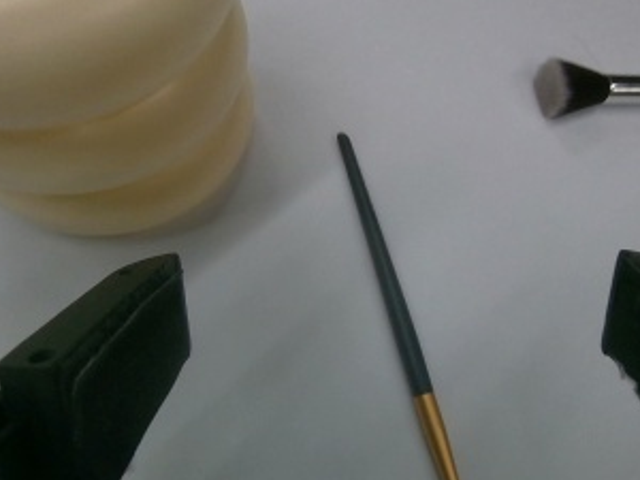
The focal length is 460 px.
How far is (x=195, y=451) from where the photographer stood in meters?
0.15

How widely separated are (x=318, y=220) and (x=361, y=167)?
3.1cm

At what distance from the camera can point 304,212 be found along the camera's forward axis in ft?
0.61

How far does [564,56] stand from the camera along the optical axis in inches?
8.89

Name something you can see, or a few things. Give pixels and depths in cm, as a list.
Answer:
- cup (80, 103): 10.4 cm
- thin brush (391, 295): 17.3 cm

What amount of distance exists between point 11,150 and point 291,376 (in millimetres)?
106

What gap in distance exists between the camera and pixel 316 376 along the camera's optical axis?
0.16 m

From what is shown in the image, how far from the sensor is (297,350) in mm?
166

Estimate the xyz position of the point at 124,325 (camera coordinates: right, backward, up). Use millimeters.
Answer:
(-30, -74, -13)

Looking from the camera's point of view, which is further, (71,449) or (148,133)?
(148,133)

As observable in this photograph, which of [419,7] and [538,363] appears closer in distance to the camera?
[538,363]

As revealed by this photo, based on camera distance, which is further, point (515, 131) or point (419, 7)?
point (419, 7)

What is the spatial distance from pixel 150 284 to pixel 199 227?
0.10 meters

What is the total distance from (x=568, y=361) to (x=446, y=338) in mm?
49

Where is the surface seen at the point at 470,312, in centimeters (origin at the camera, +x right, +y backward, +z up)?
(5.9, -17.6, -2.8)

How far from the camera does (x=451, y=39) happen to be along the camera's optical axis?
223 mm

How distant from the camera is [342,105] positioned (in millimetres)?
204

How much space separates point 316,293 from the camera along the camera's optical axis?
0.570 feet
